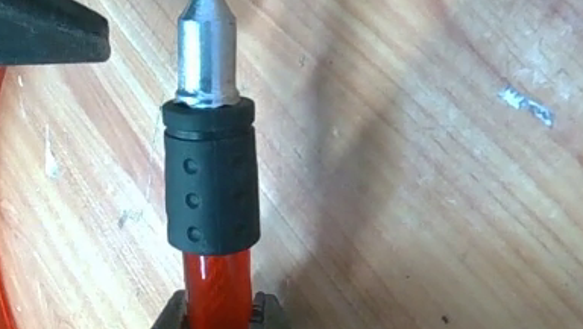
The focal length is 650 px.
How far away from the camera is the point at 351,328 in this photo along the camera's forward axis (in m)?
0.133

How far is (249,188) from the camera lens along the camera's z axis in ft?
0.367

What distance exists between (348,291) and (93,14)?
0.074 meters

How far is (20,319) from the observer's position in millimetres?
265

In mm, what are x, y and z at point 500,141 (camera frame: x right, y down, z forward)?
(32, -3, 103)

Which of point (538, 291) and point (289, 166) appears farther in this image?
point (289, 166)

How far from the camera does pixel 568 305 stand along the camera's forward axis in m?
0.101

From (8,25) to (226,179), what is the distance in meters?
0.048

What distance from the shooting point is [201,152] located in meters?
0.106

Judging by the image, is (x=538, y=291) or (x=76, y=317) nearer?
(x=538, y=291)

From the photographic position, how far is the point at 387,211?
121 mm

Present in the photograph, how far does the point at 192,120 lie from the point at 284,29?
1.32 inches

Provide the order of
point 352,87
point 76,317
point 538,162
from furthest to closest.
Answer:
1. point 76,317
2. point 352,87
3. point 538,162

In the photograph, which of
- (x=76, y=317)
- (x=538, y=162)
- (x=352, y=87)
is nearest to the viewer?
(x=538, y=162)

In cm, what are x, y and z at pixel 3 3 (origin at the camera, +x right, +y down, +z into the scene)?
(-4.8, -2.7, 10.9)

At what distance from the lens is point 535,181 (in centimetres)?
10.1

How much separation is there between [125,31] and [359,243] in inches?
3.30

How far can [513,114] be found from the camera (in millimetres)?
101

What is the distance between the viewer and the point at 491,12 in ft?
0.330

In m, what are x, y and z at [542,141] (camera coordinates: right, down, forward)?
(0.037, -0.003, 0.099)

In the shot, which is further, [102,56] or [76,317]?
[76,317]

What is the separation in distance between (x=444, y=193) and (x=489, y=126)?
14 millimetres

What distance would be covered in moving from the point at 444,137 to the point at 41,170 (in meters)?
0.154
